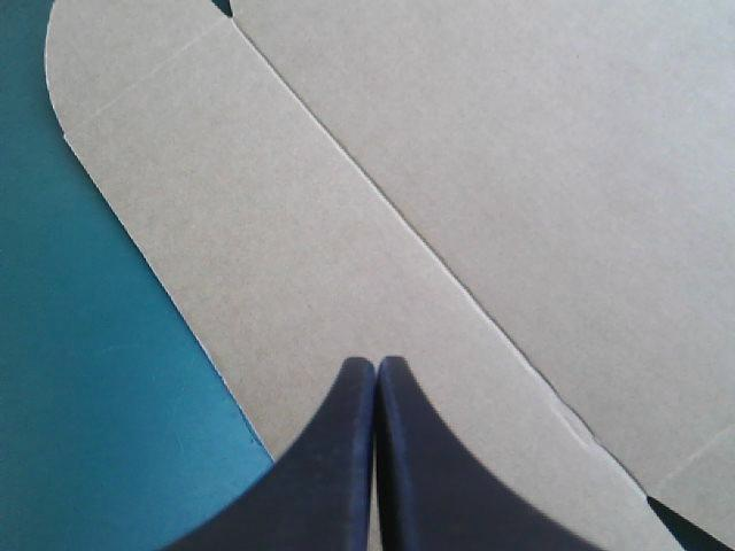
Q: Estimate the distance between the camera and the point at <345, 495>. Report lengths in centimetres.
A: 7
Q: Tell me the distance between the point at <434, 481> and the point at <414, 440>. Report lengths in centimetres.
A: 1
Q: distance camera the point at <133, 533>
Report lengths in centimetres.
A: 20
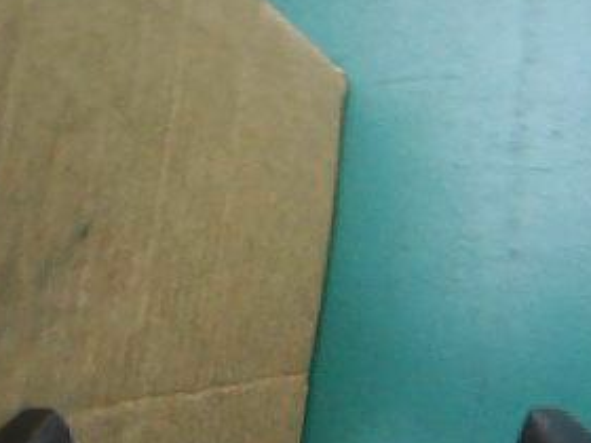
Q: Estimate the distance between the camera and the point at <108, 370>. Report lengths in centimetres.
A: 14
Q: Tell me the distance between the point at <45, 277> and the point at <307, 418>. Report lengths in centimetres.
A: 13
Q: distance camera the point at <45, 277>
Report lengths in centimetres.
A: 12
